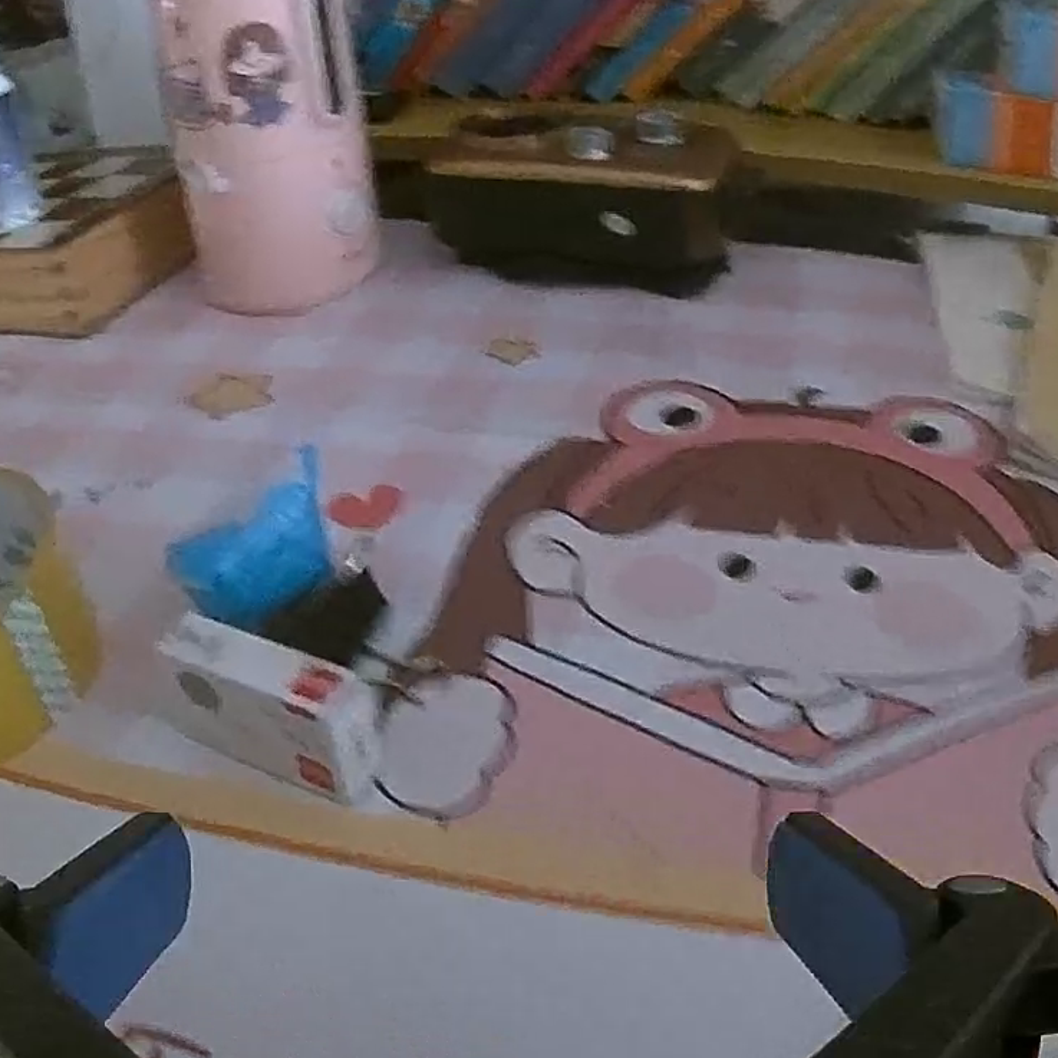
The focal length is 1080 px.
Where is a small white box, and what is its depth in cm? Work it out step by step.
Pixel: (277, 709)
Edges: (169, 670), (378, 749)
Span in pixels = sqrt((378 - 169)**2 + (749 - 670)**2) = 223 px
True span ~ 5.4 cm
Depth = focal length * true span / span in pixels = 1080 * 5.4 / 223 = 26.2 cm
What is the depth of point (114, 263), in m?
0.47
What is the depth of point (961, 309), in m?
0.41
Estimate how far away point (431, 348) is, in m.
0.42
